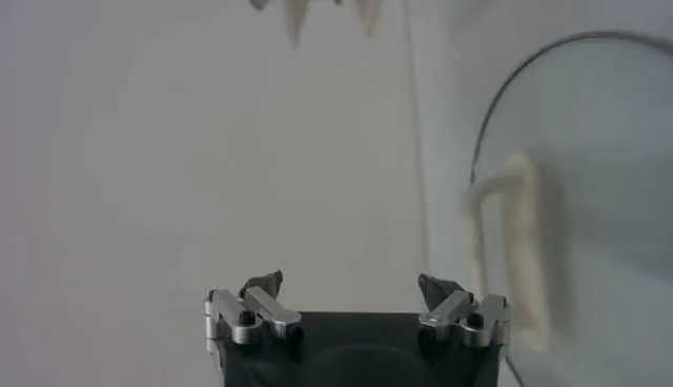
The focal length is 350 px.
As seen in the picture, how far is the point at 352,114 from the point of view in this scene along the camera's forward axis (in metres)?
0.590

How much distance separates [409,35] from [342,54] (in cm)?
11.6

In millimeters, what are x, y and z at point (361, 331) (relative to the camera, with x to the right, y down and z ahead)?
(10, 60, 152)

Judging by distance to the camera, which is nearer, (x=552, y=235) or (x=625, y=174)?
(x=625, y=174)

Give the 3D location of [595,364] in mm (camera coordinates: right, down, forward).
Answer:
(172, 113, 228)

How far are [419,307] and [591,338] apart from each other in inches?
14.63

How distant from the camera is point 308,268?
592mm

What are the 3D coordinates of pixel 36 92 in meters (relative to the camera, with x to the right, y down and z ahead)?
(-0.523, -0.178, 0.593)

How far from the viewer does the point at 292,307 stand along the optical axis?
1.944ft

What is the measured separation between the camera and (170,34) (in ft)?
1.945

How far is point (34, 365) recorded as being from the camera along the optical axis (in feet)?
1.931

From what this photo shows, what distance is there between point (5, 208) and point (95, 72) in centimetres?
28.1

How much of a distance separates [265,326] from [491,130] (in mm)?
275

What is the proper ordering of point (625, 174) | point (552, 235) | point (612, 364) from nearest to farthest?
point (625, 174) < point (612, 364) < point (552, 235)

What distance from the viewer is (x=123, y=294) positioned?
0.592 meters

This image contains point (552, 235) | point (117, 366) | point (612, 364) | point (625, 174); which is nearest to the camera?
point (625, 174)

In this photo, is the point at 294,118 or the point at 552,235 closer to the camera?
the point at 552,235

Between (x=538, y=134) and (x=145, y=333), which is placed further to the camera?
(x=145, y=333)

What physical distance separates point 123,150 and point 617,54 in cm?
66.3

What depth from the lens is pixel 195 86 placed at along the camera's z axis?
0.592 meters

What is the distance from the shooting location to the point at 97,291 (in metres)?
0.591

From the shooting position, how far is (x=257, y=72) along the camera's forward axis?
1.937ft

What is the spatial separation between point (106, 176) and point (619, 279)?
2.275 ft
